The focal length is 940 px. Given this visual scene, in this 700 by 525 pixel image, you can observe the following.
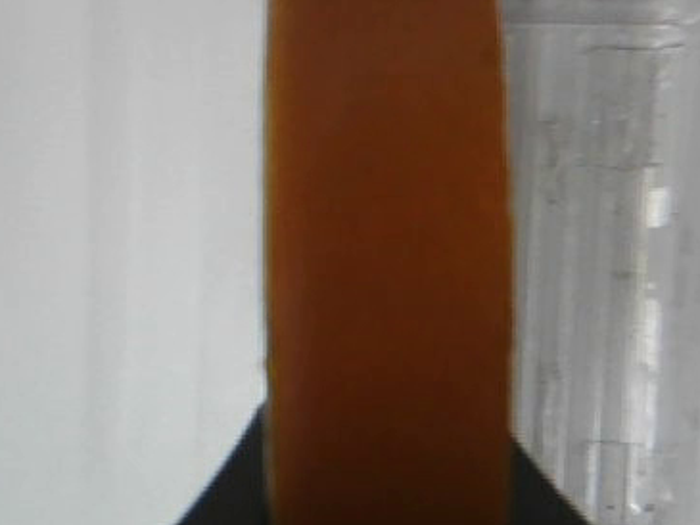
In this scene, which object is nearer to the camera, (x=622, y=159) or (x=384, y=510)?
(x=384, y=510)

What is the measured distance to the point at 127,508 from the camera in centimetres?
32.9

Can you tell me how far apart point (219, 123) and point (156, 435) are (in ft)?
0.35

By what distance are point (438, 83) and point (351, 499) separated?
3.4 cm

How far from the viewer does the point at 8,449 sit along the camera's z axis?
12.93 inches

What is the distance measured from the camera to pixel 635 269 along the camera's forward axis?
0.31 m

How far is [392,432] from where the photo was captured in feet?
0.25

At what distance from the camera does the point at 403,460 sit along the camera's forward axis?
0.249 feet

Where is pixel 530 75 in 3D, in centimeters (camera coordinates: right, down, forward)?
(5.9, -6.1, 30.5)

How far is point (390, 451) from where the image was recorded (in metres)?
0.08

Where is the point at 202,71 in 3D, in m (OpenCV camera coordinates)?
(-0.049, -0.063, 0.310)

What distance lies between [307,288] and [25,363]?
275 millimetres

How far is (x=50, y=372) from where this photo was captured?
12.78 inches

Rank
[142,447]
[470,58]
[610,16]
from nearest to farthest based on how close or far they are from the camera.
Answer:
[470,58]
[610,16]
[142,447]

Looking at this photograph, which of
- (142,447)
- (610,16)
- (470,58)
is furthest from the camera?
(142,447)

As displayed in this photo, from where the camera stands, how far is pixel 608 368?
1.034 ft

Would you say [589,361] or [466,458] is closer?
[466,458]

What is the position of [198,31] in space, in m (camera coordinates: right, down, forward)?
(-0.050, -0.076, 0.308)

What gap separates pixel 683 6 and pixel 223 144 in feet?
0.51

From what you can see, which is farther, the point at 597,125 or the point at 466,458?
the point at 597,125

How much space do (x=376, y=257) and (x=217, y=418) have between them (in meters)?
0.26

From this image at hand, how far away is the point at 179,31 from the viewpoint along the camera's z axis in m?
0.31

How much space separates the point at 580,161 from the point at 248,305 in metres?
0.12
